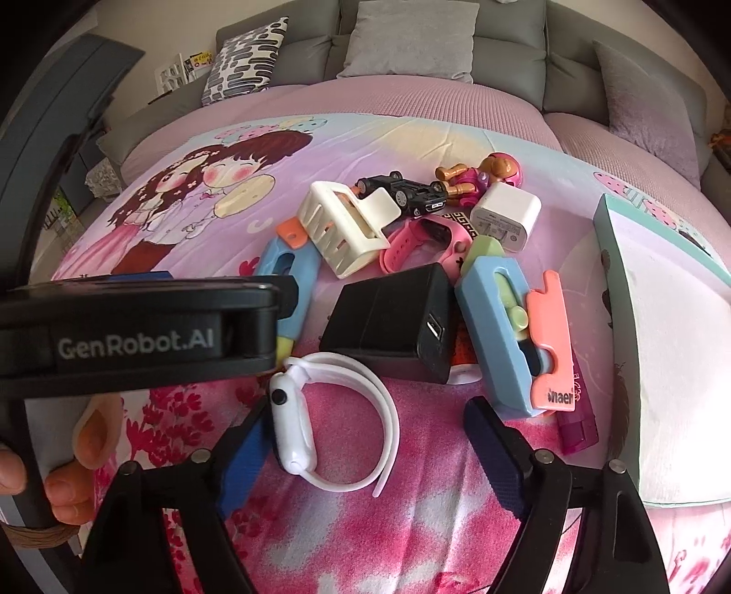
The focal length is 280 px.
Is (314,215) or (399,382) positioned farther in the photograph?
(314,215)

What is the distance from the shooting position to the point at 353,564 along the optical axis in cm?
8.0

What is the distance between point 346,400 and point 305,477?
0.04 meters

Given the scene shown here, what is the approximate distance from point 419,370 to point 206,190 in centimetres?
31.0

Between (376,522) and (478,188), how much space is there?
214mm

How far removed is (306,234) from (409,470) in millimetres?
140

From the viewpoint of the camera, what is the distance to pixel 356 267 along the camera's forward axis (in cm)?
16.1

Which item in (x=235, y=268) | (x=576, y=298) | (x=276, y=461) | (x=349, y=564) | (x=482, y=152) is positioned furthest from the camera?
(x=482, y=152)

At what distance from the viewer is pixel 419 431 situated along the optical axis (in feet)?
0.37

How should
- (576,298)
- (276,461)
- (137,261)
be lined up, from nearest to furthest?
(276,461) → (576,298) → (137,261)

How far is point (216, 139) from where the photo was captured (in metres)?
0.35

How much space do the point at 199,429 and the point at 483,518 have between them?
0.449ft

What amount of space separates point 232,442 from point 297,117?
49.2 centimetres

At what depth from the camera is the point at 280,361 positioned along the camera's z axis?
0.13m

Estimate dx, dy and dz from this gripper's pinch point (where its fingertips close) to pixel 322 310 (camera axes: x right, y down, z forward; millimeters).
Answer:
(-28, -43, 25)

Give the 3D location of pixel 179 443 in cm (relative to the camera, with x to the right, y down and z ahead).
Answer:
(-9.8, 6.2, 11.0)

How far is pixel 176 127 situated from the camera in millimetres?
673

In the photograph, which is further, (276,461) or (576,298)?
(576,298)

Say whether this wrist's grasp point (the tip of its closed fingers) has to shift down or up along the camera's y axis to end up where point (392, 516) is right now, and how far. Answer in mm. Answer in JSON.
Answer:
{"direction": "down", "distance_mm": 40}

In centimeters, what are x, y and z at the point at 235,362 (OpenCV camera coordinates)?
(-2.9, 0.8, 5.6)

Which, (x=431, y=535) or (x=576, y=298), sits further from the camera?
(x=576, y=298)

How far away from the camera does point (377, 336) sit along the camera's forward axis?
105 mm

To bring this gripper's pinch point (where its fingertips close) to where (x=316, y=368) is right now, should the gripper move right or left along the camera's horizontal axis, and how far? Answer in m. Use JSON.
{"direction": "left", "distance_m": 0.024}

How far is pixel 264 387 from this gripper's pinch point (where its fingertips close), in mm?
54

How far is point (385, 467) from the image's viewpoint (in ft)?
0.34

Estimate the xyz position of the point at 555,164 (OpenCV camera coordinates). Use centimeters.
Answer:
(22.2, -19.0, 24.2)

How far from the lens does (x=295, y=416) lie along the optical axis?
10.3 centimetres
